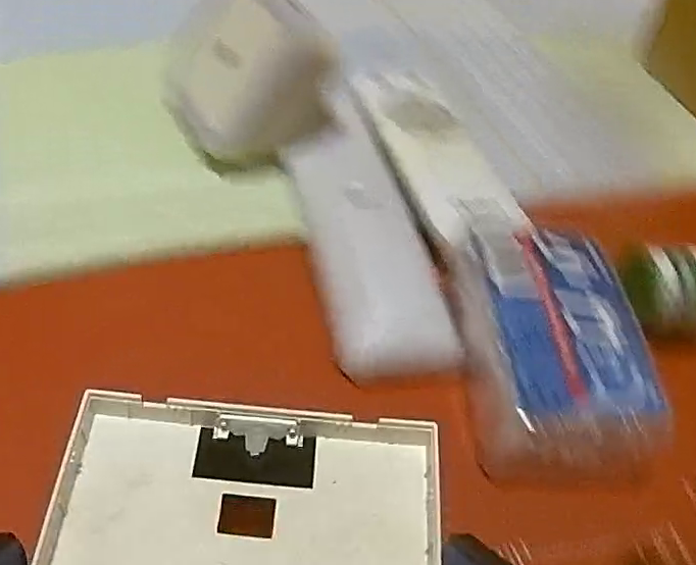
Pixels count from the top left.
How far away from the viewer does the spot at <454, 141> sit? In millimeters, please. About 310 mm
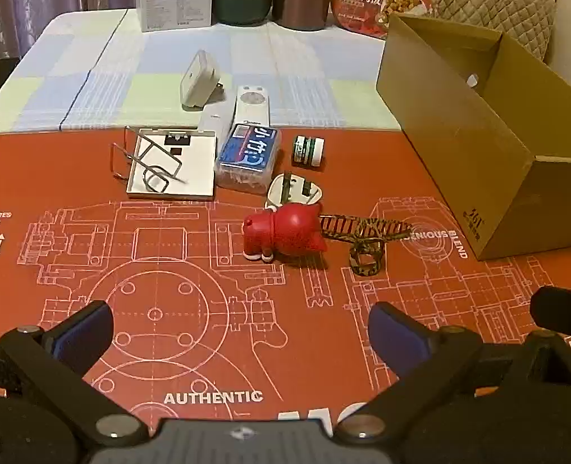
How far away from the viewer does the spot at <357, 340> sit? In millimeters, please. About 325 mm
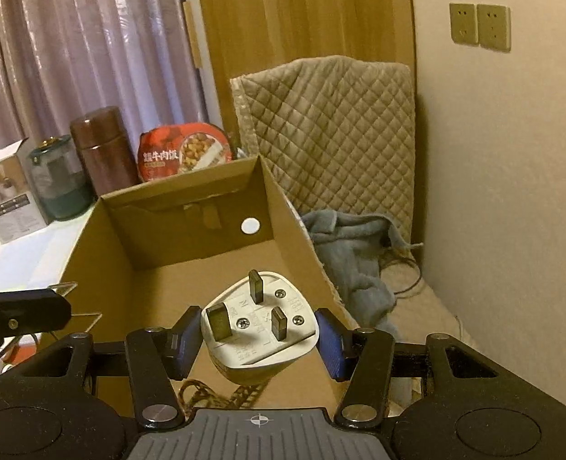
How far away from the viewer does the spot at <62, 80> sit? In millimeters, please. About 1194 mm
